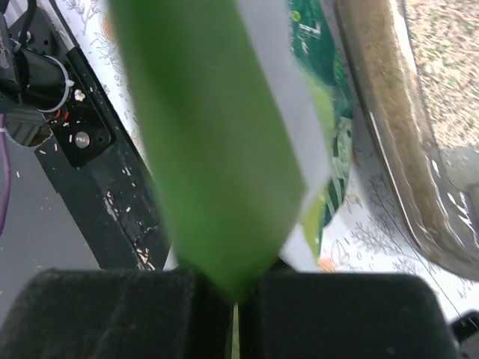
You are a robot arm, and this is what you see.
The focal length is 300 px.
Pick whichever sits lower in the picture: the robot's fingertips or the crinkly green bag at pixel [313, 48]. the robot's fingertips
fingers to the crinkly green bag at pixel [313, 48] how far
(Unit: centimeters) 13.5 cm
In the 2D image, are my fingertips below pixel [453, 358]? no
